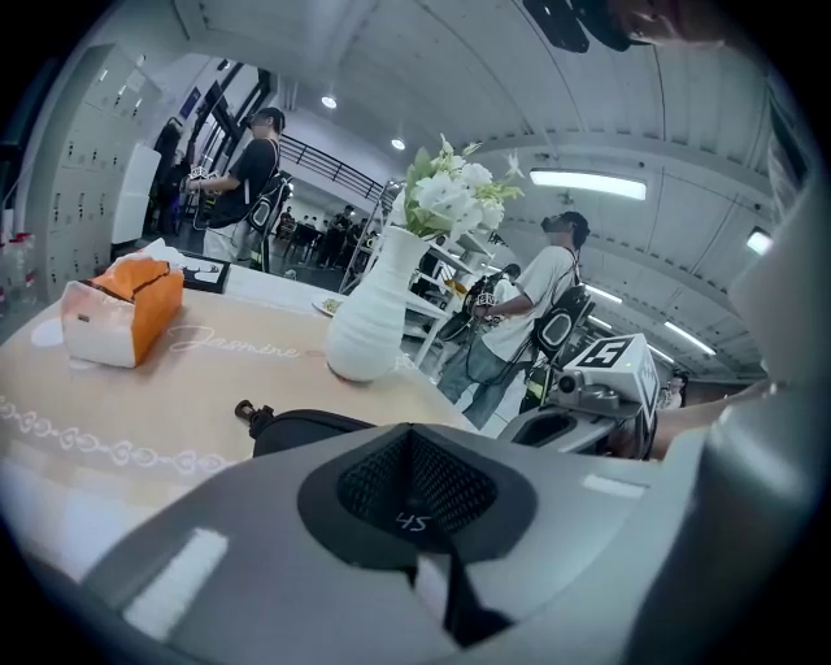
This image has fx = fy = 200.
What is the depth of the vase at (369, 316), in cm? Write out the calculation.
Real size ≈ 19.9 cm
Endpoints: (353, 379), (394, 226)
Size in the image = √((394 − 353)² + (379 − 226)²) = 158 px
Depth = focal length × real size / size in the image = 200 × 19.9 / 158 = 25.2 cm
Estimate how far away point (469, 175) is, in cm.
17.1
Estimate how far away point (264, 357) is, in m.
0.210
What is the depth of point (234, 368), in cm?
16.9
